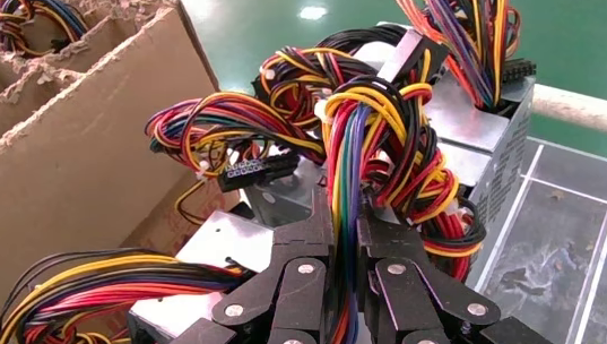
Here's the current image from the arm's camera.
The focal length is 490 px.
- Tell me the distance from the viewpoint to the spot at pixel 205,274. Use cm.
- I'd estimate 25.5 centimetres.
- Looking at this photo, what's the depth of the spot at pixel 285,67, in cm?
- About 28.3 centimetres from the camera.
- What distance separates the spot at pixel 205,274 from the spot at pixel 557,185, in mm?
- Best guess: 347 millimetres.
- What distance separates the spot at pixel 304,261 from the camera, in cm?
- 11.9 centimetres, roughly.
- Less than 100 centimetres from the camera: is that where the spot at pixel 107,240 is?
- yes
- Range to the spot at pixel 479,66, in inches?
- About 12.7 inches from the camera.
